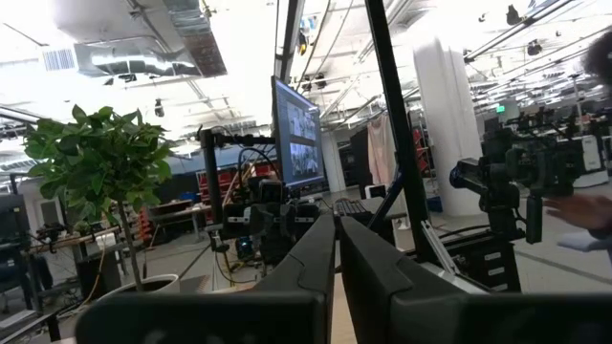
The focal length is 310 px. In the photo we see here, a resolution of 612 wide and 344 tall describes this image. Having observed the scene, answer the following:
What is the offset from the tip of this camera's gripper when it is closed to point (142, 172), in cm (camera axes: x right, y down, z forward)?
(-29.7, -2.3, 42.3)

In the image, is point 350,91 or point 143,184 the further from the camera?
point 350,91

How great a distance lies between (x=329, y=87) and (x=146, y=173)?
4522 millimetres

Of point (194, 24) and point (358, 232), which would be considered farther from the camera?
point (194, 24)

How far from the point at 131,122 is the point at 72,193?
0.477 feet

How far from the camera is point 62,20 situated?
9.030 feet

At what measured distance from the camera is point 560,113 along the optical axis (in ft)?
14.04

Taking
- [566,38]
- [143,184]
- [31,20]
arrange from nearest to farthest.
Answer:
[143,184] < [31,20] < [566,38]

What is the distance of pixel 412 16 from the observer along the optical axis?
12.036 ft

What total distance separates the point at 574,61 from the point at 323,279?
5615 mm

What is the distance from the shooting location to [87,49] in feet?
10.20

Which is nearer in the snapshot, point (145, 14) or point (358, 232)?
point (358, 232)

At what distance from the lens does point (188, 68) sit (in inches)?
140.82

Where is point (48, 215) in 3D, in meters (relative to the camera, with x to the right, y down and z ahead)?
(-2.803, 0.436, 3.295)

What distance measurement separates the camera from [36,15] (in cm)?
265.5

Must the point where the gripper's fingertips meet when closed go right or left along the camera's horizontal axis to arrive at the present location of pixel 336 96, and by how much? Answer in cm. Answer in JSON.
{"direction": "right", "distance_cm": 41.7}

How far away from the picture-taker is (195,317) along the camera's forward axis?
3.5 centimetres

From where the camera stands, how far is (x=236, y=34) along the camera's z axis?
10.932ft

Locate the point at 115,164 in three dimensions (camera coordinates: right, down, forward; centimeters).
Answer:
(-31.4, -1.6, 49.8)

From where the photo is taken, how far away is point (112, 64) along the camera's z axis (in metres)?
3.22

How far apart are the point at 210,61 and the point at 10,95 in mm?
2178

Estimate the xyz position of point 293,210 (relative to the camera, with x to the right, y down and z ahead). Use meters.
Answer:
(-0.032, 0.072, 0.627)

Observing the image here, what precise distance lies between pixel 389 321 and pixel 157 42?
12.517ft

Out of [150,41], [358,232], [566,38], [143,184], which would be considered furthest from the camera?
[566,38]

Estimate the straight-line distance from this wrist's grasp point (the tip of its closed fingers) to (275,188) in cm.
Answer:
51.9

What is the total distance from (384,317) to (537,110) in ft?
18.19

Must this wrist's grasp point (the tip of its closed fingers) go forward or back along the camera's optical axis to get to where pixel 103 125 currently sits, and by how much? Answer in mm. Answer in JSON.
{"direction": "forward", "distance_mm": 379}
